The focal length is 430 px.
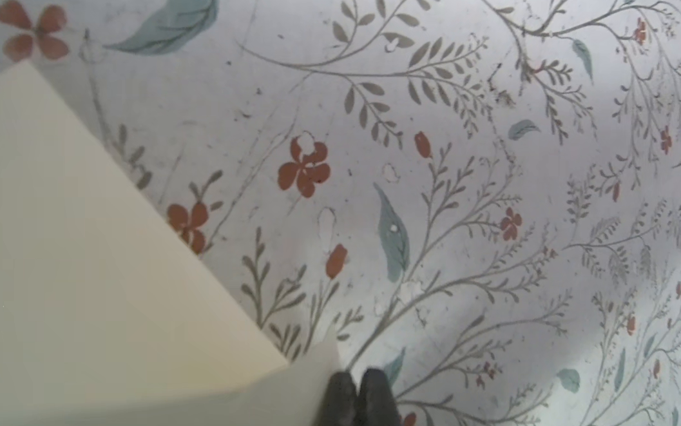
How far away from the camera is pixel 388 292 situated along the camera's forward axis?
15.0cm

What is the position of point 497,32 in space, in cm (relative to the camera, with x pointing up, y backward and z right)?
(7.0, -16.8, 6.4)

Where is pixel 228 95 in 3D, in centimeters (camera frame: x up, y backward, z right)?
(2.9, -11.0, -2.9)

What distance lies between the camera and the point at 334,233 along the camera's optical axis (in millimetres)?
134

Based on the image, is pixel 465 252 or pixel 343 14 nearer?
pixel 343 14

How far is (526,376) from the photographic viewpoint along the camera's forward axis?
0.672 ft

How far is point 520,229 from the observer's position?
0.625 feet

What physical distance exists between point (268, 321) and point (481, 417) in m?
0.11

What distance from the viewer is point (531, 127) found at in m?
0.19

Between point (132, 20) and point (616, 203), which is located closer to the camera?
point (132, 20)

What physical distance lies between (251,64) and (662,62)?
0.949ft

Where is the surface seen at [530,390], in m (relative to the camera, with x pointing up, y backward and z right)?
(-0.074, -0.208, 0.088)

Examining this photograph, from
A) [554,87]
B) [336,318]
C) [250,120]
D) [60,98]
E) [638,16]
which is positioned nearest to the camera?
[60,98]

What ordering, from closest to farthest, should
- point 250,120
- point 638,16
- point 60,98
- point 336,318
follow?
point 60,98 → point 250,120 → point 336,318 → point 638,16

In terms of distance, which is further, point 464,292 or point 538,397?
point 538,397

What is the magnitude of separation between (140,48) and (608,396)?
0.29 metres

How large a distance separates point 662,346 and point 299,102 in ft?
1.04

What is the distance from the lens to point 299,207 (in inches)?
4.97

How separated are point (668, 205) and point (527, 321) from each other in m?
0.18

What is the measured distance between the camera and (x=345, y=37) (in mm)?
127

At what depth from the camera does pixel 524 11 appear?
177 millimetres

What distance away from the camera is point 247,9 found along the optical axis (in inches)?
4.29

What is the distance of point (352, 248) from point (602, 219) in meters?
0.17
